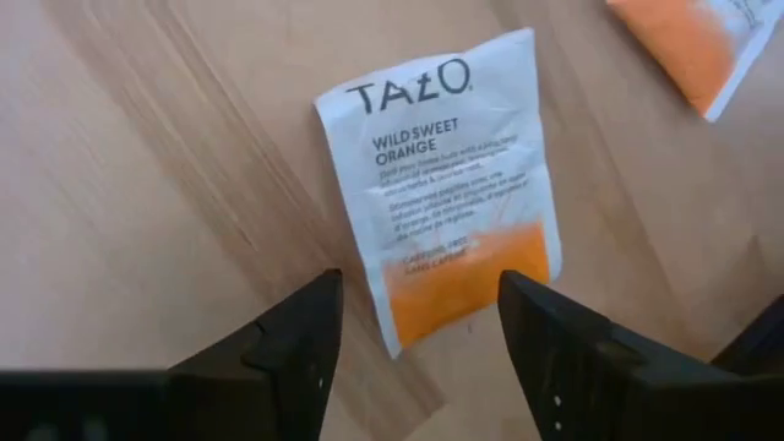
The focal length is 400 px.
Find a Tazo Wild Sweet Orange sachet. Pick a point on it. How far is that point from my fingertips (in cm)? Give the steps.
Where the fingertips would meet: at (427, 286), depth ≈ 10.9 cm
Tazo Wild Sweet Orange sachet: at (444, 184), depth ≈ 11.1 cm
Ahead = object depth - fingertip depth = 11.1 - 10.9 = 0.2 cm
Right of the fingertips ≈ 0.5 cm
Down from the fingertips ≈ -2.8 cm
Total distance = √(ahead² + right² + down²) = √(0.2² + 0.5² + (-2.8)²) = 2.9 cm
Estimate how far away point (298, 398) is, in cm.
6.6
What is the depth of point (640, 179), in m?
0.139
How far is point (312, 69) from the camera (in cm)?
10.3
